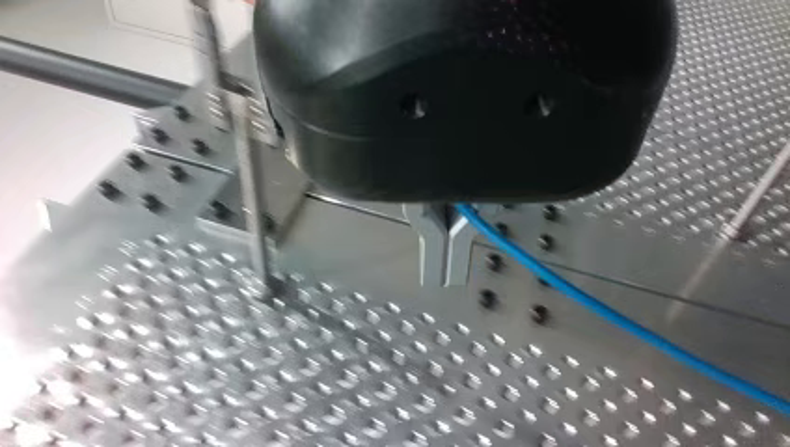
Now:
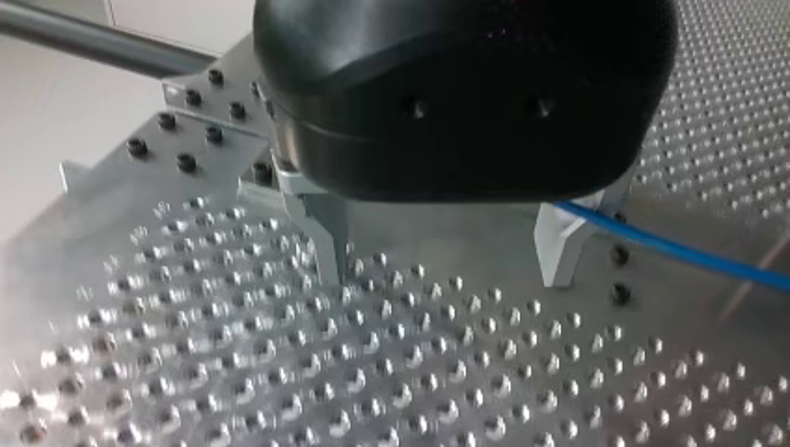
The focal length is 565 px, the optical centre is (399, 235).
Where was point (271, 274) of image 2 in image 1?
[224, 306]
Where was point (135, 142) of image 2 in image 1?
[104, 184]
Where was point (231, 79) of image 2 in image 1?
[197, 113]
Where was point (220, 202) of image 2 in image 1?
[182, 238]
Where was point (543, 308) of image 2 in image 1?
[470, 330]
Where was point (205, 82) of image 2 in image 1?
[172, 118]
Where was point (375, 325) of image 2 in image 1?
[314, 350]
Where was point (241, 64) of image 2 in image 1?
[206, 98]
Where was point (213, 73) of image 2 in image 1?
[179, 109]
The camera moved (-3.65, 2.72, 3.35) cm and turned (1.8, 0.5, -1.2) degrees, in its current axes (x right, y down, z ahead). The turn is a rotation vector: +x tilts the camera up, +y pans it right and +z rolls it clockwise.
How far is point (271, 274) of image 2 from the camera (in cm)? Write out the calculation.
In image 1: (224, 306)
Lens distortion: small
Corrected for the turn = (224, 306) rotated by (-1.8, -0.5, 1.2) degrees = (216, 321)
Shift in x = 216 - 271 = -55 px
Pixels from centre = 216 - 399 = -183 px
Depth = (focal length * move right - pixels from centre * move ahead) / shift = (565 * (-3.65) - (-183) * 3.35) / (-55) = (-2062.25 - (-613.05)) / (-55) = -1449.2 / (-55) = 26.3 cm
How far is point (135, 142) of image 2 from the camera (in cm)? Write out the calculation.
In image 1: (104, 184)
Lens distortion: small
Corrected for the turn = (104, 184) rotated by (-1.8, -0.5, 1.2) degrees = (99, 195)
Shift in y = 195 - 142 = 53 px
Pixels from centre = 195 - 235 = -40 px
Depth = (focal length * move down - pixels from centre * move ahead) / shift = (565 * 2.72 - (-40) * 3.35) / 53 = (1536.8 - (-134)) / 53 = 1670.8 / 53 = 31.5 cm
